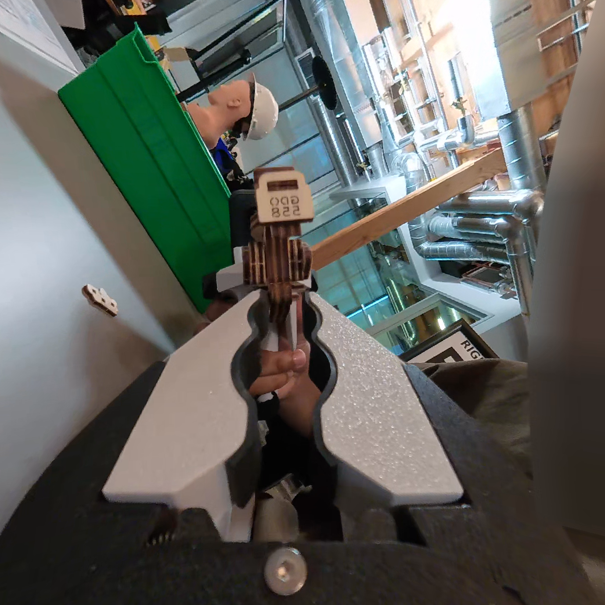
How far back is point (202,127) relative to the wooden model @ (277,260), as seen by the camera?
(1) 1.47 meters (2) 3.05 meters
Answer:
(1)
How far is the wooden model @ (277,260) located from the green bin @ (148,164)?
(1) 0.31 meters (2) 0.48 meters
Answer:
(1)
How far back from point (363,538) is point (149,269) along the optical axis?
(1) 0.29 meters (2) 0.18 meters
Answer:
(1)
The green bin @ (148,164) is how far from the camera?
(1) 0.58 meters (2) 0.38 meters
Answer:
(2)
